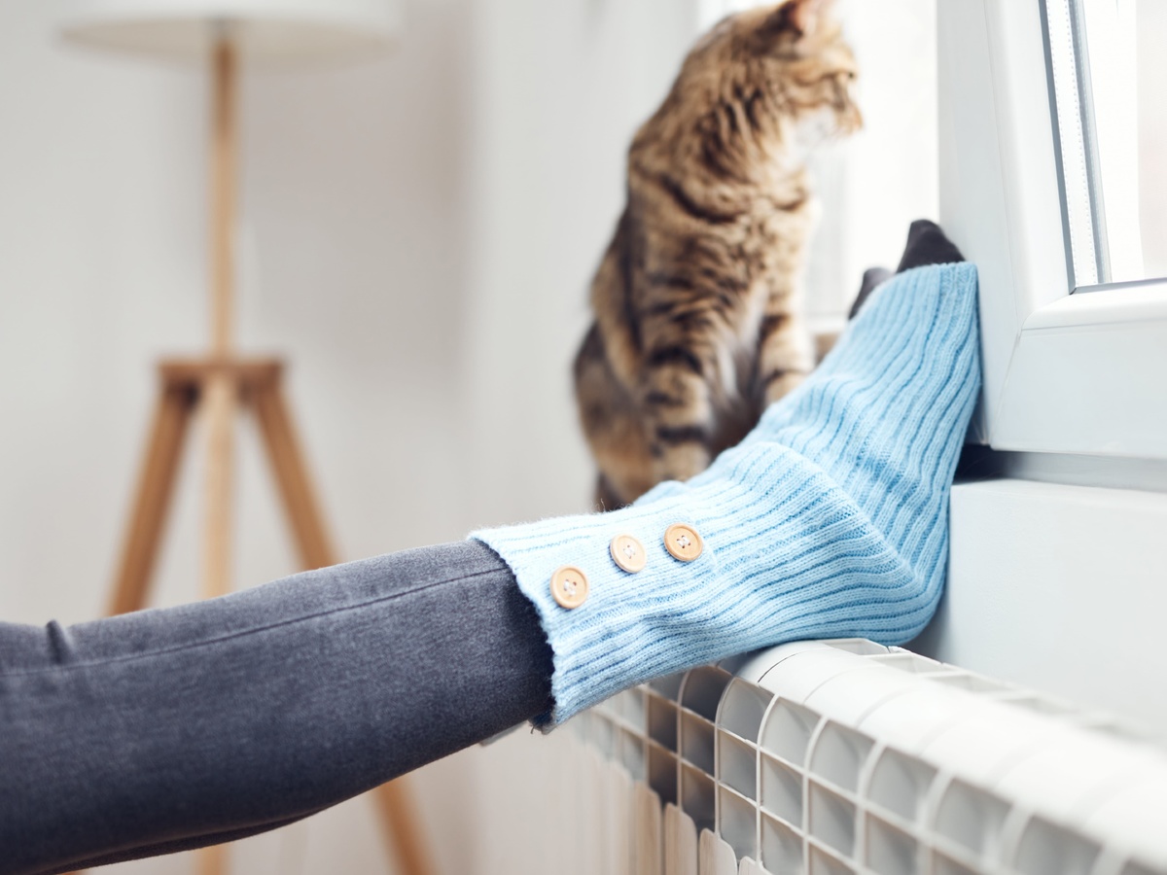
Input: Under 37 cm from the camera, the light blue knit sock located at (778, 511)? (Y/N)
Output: N.
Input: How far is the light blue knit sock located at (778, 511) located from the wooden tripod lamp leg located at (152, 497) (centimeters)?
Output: 105.3
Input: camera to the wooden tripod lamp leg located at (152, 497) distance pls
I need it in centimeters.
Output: 160.3
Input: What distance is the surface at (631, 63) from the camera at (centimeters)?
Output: 145.4
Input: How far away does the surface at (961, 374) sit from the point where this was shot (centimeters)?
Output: 84.2
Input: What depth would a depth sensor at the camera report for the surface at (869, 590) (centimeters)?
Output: 78.4
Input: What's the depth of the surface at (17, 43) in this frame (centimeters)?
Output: 181.5
